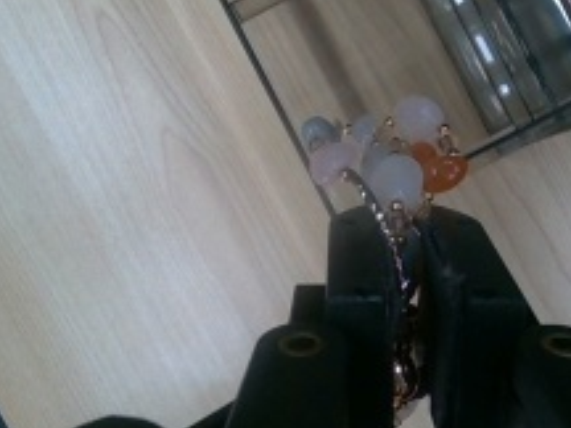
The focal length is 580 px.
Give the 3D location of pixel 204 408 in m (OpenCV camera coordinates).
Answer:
(-0.036, 0.087, 0.260)

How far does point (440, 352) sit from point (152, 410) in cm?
20.8

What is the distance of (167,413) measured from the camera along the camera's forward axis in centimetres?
26.2

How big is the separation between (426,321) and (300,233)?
16.7 cm

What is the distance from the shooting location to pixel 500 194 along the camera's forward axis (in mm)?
250

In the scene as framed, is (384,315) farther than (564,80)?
No

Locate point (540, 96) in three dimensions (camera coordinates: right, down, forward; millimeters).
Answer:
(80, -37, 174)

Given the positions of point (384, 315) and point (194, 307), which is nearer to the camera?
point (384, 315)

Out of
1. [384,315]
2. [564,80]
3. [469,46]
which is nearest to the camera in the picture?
[384,315]

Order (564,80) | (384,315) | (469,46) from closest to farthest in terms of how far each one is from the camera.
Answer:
(384,315)
(564,80)
(469,46)

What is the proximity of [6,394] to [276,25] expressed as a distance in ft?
0.67

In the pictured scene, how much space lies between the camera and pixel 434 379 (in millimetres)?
87

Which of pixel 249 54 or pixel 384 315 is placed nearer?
pixel 384 315

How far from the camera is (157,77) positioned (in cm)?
26.1

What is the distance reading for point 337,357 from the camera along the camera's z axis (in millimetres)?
71

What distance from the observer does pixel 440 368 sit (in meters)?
0.08

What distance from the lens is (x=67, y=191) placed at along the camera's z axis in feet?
0.87

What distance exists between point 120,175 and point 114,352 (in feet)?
0.26

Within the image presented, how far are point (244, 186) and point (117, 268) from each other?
0.07 metres

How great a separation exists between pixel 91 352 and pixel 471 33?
22.1cm

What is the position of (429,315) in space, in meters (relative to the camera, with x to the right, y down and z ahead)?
(0.023, 0.016, 0.089)

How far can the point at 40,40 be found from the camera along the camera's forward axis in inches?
10.40

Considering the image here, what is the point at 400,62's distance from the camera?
25.2cm
